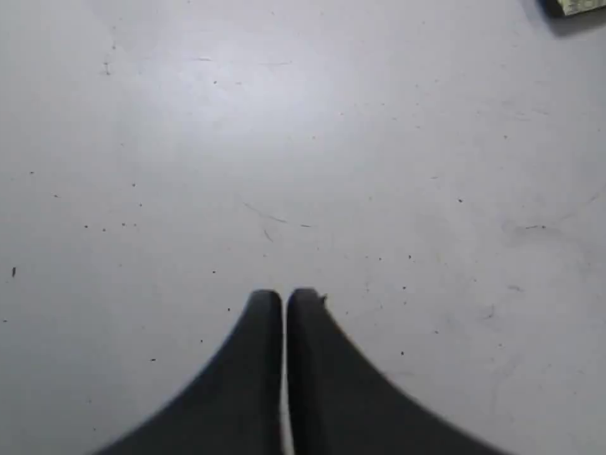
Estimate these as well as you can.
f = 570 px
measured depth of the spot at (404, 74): 0.283 m
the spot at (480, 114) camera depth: 0.282 m
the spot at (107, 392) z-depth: 0.245 m
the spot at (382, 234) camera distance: 0.268 m
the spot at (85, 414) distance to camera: 0.243 m
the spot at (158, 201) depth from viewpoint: 0.262 m
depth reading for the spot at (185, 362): 0.250 m
